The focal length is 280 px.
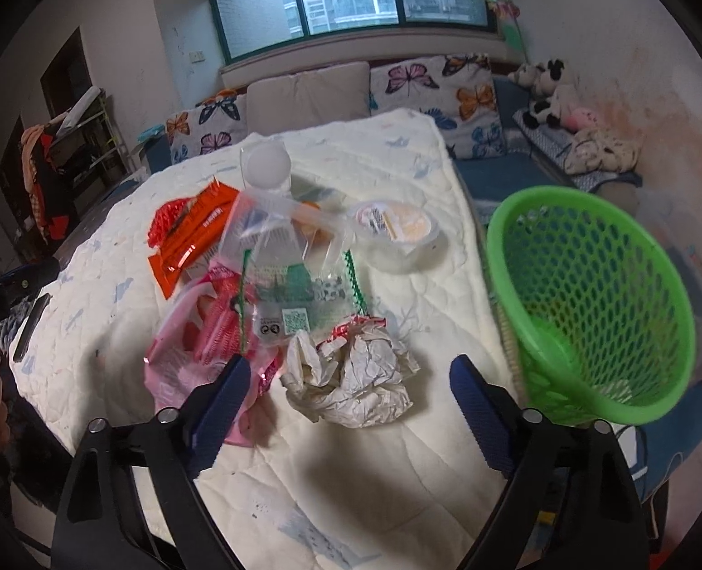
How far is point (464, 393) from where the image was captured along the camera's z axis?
0.09 meters

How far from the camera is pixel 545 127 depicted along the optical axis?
80.3cm

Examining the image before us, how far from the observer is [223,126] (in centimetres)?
106.7

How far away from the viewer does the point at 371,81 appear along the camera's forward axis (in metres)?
0.93

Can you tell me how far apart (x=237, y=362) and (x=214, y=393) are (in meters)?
0.02

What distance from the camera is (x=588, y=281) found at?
0.936 ft

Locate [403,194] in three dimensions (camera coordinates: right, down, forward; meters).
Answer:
(0.056, -0.096, 0.281)

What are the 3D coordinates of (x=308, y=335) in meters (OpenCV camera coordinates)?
(-0.019, 0.023, 0.126)

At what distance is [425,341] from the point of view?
6.51 inches

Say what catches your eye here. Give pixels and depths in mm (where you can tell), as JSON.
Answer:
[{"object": "crumpled paper", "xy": [352, 379], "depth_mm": 120}, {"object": "quilt", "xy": [393, 465], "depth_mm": 120}, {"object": "green basket", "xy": [593, 301]}]

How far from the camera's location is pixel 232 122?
3.504 feet

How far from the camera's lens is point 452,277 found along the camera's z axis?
0.20 metres

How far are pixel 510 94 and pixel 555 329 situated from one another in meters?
1.16

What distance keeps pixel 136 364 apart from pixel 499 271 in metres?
0.31

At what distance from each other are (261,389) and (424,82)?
118.5 cm

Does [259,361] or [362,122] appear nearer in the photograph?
[259,361]

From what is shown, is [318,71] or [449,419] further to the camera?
[318,71]

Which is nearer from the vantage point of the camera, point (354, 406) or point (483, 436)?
point (483, 436)
